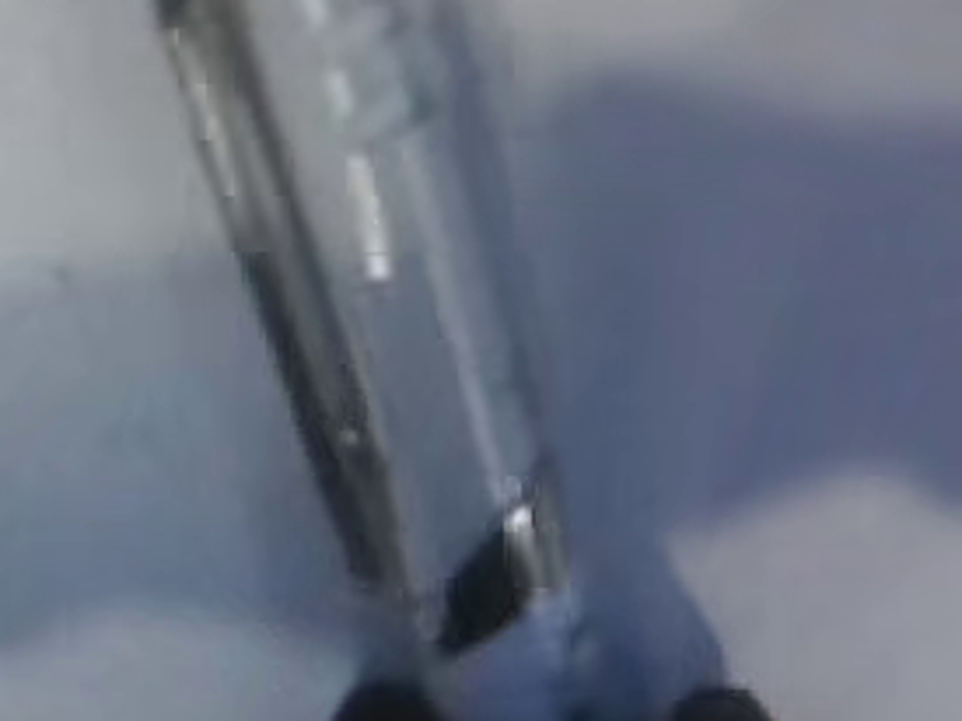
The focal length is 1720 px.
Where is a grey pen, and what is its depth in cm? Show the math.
Position in the image: (309, 15)
Edge pixels: (285, 374), (509, 306)
Size in pixels = √((509 − 285)² + (374 − 306)²) = 234 px
Physical size ≈ 1.4 cm
Distance from the camera = focal length × physical size ÷ size in pixels = 1720 × 1.4 ÷ 234 = 10.3 cm
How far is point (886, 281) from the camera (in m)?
0.11
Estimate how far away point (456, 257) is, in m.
0.10
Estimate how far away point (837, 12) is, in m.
0.10
